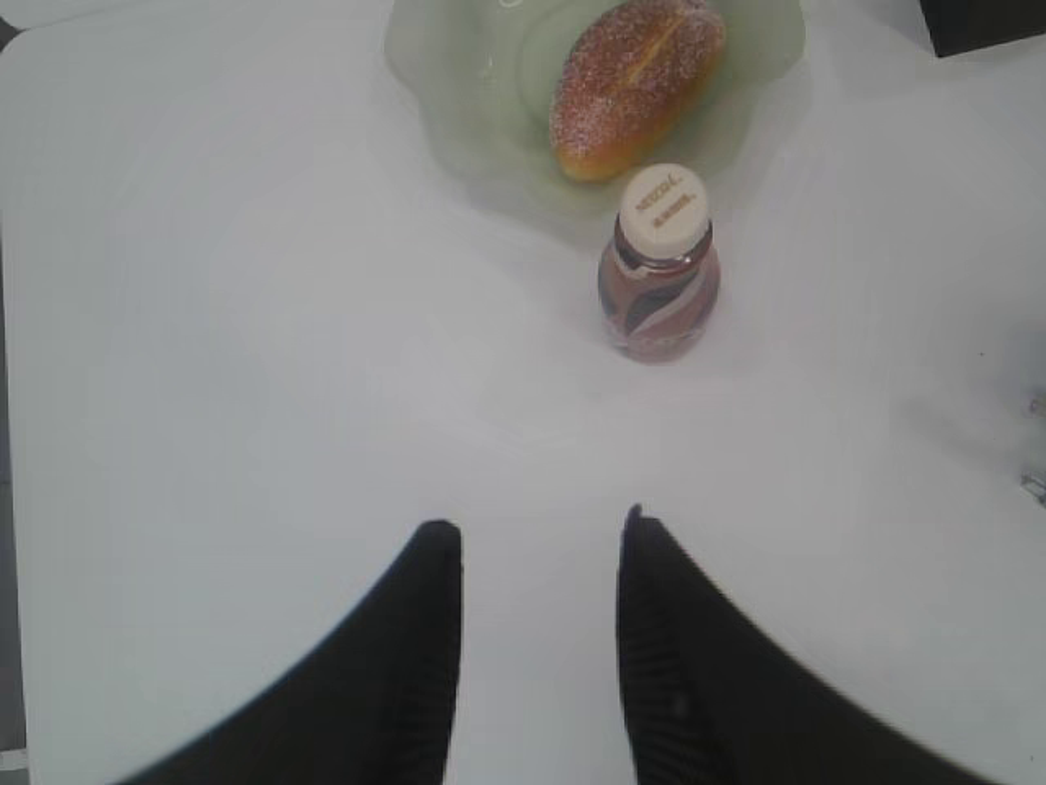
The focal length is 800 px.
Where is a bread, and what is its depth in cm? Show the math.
Location: (641, 66)
Edge pixels: (583, 34), (672, 123)
Apparent size = √((672 - 583)² + (123 - 34)²) = 126 px
Real size ≈ 6.5 cm
Depth = focal length × real size / apparent size = 800 × 6.5 / 126 = 41.3 cm
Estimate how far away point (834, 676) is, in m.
0.401
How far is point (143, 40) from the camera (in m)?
0.524
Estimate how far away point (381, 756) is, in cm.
6.4
